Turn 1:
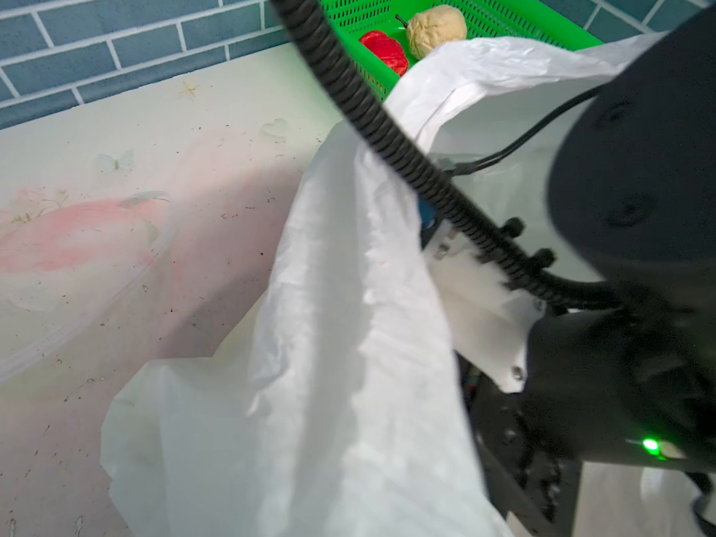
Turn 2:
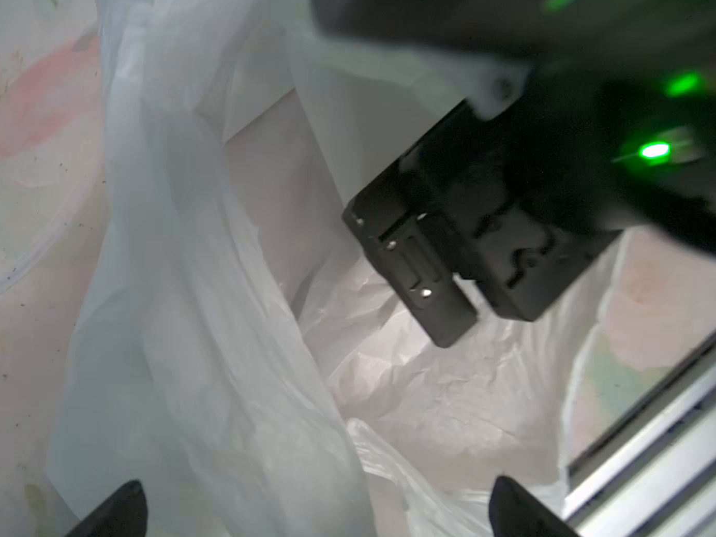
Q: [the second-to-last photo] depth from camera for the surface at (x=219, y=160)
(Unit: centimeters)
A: 40.4cm, roughly.
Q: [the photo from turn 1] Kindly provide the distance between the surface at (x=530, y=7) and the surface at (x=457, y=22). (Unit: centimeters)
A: Around 8.2cm.
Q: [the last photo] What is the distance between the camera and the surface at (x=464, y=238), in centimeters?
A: Depth: 11.0cm.
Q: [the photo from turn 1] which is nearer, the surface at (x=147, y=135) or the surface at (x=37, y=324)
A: Looks like the surface at (x=37, y=324).
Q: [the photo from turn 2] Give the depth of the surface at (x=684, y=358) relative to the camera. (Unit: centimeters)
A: Approximately 25.8cm.
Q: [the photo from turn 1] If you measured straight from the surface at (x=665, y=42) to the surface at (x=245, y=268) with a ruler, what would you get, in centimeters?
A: Around 31.9cm, point to point.
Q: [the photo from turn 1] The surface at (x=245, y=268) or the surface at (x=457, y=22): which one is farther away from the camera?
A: The surface at (x=457, y=22) is more distant.
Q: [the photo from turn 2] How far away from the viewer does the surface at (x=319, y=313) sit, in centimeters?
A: Looks like 25.5cm.
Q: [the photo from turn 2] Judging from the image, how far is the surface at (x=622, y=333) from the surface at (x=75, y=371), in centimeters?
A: About 41.7cm apart.
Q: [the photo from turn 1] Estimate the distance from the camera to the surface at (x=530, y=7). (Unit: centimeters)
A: Somewhere near 46.6cm.
